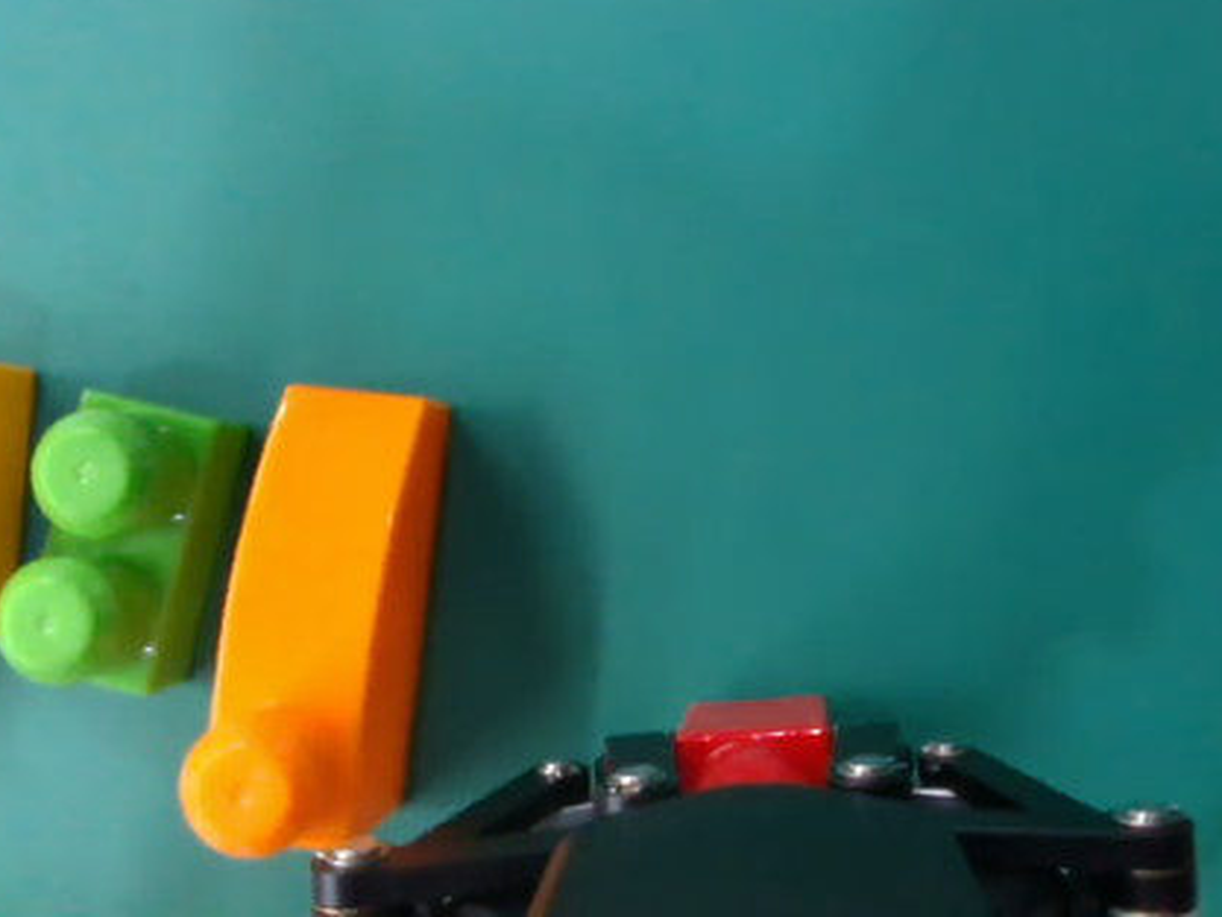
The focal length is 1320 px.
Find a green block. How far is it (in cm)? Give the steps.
Pixel: (133, 461)
Edges: (84, 680), (151, 404)
Size in the image = √((151 − 84)² + (680 − 404)²) = 284 px
Actual size ≈ 6.0 cm
Distance = focal length × actual size ÷ size in the image = 1320 × 6.0 ÷ 284 = 27.9 cm
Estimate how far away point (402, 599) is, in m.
0.292
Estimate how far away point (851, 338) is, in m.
0.311
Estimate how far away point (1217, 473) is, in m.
0.308
